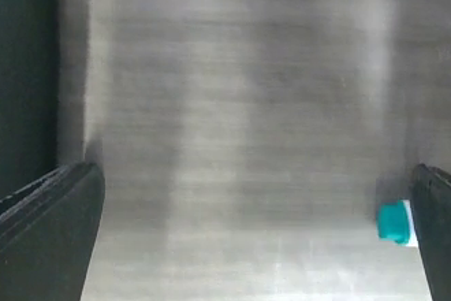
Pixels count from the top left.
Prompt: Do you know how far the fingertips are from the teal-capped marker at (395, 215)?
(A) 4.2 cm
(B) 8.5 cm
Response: (A) 4.2 cm

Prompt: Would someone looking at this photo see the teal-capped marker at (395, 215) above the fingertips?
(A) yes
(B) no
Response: (B) no

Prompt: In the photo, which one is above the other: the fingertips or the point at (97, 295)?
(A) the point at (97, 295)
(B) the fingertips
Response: (B) the fingertips

